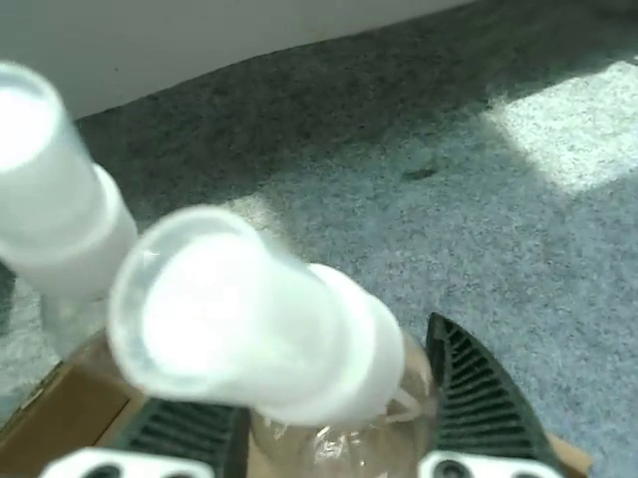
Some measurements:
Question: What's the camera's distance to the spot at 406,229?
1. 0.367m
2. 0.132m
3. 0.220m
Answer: 3

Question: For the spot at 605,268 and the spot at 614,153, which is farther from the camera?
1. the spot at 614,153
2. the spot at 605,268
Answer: 1

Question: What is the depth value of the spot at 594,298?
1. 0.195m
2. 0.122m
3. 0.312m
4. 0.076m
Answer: 1

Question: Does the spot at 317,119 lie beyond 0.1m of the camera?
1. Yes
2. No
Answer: 1

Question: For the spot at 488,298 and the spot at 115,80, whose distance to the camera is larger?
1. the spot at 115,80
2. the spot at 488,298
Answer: 1

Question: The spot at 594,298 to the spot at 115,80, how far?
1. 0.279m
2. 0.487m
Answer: 1

